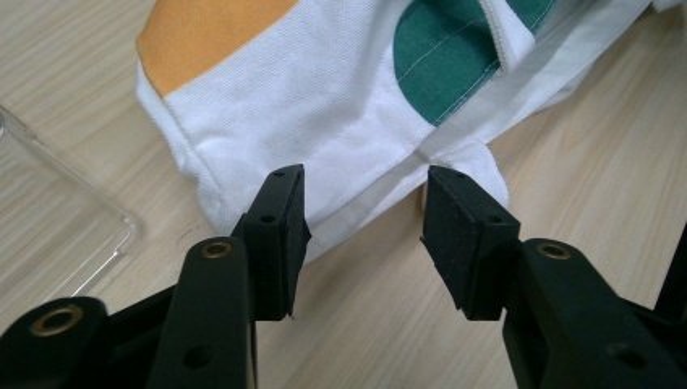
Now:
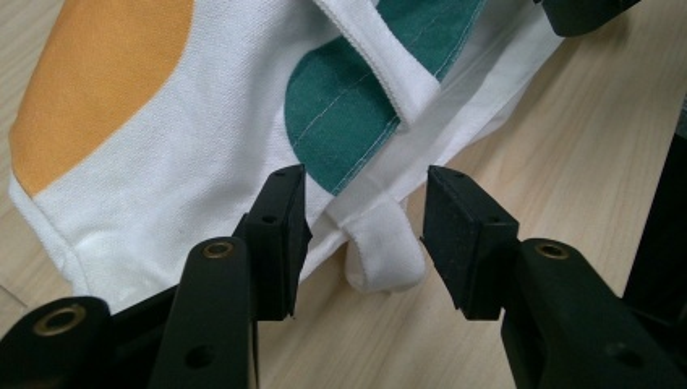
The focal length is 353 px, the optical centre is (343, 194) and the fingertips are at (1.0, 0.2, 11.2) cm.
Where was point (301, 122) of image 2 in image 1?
[408, 60]
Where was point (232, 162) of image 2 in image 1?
[350, 84]
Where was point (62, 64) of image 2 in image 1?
out of view
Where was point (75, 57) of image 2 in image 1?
out of view
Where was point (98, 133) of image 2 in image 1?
[227, 45]
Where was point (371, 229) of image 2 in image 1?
[463, 161]
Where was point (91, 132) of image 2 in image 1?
[221, 43]
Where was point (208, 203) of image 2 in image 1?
[323, 119]
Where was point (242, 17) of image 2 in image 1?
out of view
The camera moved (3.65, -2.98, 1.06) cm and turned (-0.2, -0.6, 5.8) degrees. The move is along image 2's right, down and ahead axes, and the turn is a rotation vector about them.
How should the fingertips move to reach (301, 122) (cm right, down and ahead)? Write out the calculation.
In image 1: (408, 60)
Lens distortion: small
With the camera's turn undone = (408, 60) rotated by (0.2, 0.6, -5.8) degrees = (398, 52)
Shift in x = 398 - 301 = 97 px
Pixels from centre = 398 - 343 = 55 px
Depth = (focal length * move right - pixels from centre * move ahead) / shift = (353 * 3.65 - 55 * 1.06) / 97 = (1288.45 - 58.3) / 97 = 1230.15 / 97 = 12.7 cm
Right of the camera = (x - centre x) * depth / focal length = (301 - 343) * 12.7 / 353 = -1.5 cm
Down from the camera = (y - centre y) * depth / focal length = (122 - 194) * 12.7 / 353 = -2.6 cm
From the fingertips = (right, down, depth) - fingertips = (-1.5, -2.6, 12.7) - (1.0, 0.2, 11.2) = (-2.5, -2.8, 1.5) cm
Would closing now pinch that exact spot? no
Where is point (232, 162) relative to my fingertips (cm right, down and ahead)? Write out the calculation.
In image 1: (350, 84)
Lens distortion: small
With the camera's turn undone = (350, 84) rotated by (0.2, 0.6, -5.8) degrees = (342, 82)
Shift in x = 342 - 232 = 110 px
Pixels from centre = 342 - 343 = -1 px
Depth = (focal length * move right - pixels from centre * move ahead) / shift = (353 * 3.65 - (-1) * 1.06) / 110 = (1288.45 - (-1.06)) / 110 = 1289.51 / 110 = 11.7 cm
Right of the camera = (x - centre x) * depth / focal length = (232 - 343) * 11.7 / 353 = -3.7 cm
Down from the camera = (y - centre y) * depth / focal length = (162 - 194) * 11.7 / 353 = -1.1 cm
From the fingertips = (right, down, depth) - fingertips = (-3.7, -1.1, 11.7) - (1.0, 0.2, 11.2) = (-4.7, -1.3, 0.5) cm
Would closing now pinch that exact spot? maybe
